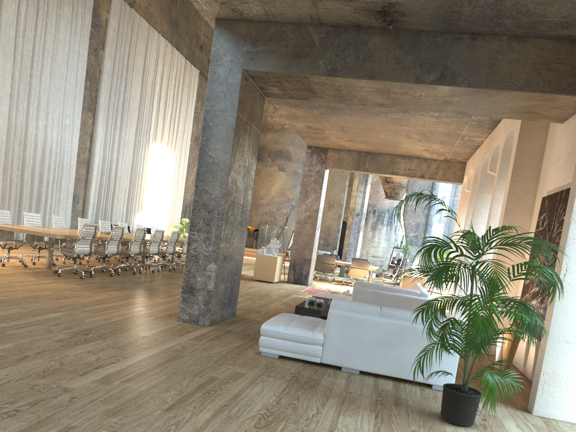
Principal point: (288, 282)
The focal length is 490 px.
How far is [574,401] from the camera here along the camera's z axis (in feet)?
14.8

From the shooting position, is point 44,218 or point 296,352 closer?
point 296,352

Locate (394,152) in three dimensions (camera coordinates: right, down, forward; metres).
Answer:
(2.77, -3.40, 12.90)

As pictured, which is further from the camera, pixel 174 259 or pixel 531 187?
pixel 174 259

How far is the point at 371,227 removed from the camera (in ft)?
87.5

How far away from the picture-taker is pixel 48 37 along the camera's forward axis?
561 inches

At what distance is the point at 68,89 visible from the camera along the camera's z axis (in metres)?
15.4

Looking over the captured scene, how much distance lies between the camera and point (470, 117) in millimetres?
8775

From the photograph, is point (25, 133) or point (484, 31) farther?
point (25, 133)

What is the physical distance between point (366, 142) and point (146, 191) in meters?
12.0

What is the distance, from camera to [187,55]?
23.2 m

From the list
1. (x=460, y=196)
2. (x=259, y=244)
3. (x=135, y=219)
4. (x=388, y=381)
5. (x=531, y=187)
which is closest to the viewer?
(x=388, y=381)

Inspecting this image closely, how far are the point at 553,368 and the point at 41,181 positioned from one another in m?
14.8

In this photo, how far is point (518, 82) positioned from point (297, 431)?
15.1 feet

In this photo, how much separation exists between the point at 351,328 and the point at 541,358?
178 cm

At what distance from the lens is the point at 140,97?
19535 millimetres

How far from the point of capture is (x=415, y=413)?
13.5 feet

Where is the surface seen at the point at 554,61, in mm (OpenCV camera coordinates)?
(2915, -2421, 5410)

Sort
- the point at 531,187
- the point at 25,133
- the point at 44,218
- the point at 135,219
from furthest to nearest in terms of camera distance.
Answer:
the point at 135,219
the point at 44,218
the point at 25,133
the point at 531,187

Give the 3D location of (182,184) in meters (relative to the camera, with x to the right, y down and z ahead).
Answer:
(-5.21, -4.85, 24.44)

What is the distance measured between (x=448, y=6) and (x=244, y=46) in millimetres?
2426

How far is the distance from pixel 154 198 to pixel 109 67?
19.7 feet

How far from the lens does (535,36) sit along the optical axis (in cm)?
542
